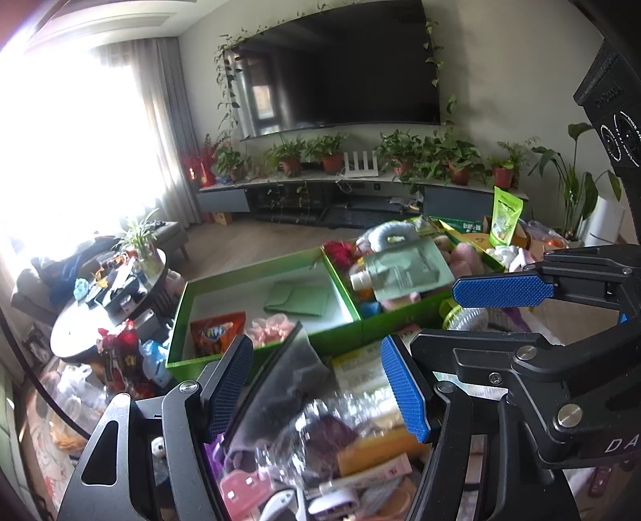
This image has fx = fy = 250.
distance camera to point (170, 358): 0.29 m.
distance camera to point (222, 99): 1.70 m.
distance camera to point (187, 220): 2.43 m.
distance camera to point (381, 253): 0.37 m.
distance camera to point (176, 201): 2.24 m.
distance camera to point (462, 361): 0.07 m.
